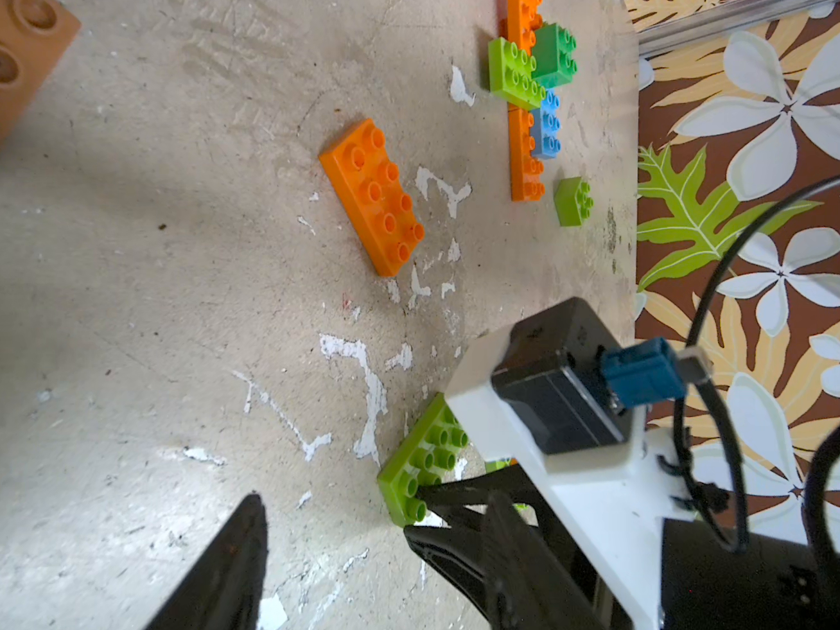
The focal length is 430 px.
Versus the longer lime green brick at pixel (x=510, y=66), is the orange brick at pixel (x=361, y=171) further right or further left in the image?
Left
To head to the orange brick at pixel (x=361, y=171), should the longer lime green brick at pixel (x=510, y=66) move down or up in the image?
Down
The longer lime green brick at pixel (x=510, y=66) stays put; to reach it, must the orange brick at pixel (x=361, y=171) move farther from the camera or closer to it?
Farther
